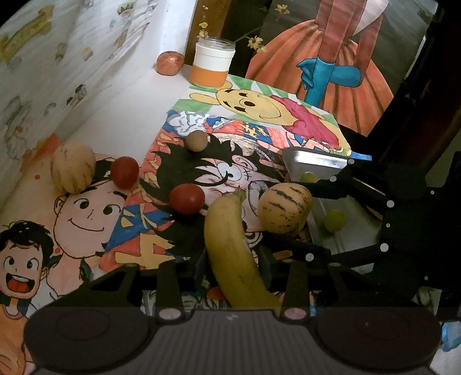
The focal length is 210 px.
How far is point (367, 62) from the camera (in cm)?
55.9
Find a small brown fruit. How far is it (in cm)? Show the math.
Position in the image: (196, 140)
Opposite edges: (188, 149), (205, 132)
Apparent size = sqrt((205 - 188)^2 + (149 - 132)^2) = 24 px
Actual size: about 3.0 cm
Distance from the camera = focal length * actual size / apparent size = 210 * 3.0 / 24 = 26.2 cm
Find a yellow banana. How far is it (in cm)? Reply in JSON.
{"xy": [230, 254], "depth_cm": 14.8}
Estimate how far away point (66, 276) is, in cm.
12.8
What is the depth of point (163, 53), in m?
0.387
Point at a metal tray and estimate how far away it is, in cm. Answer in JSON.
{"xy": [314, 160], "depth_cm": 31.8}
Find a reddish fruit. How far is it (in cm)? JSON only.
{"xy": [170, 63], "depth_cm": 39.3}
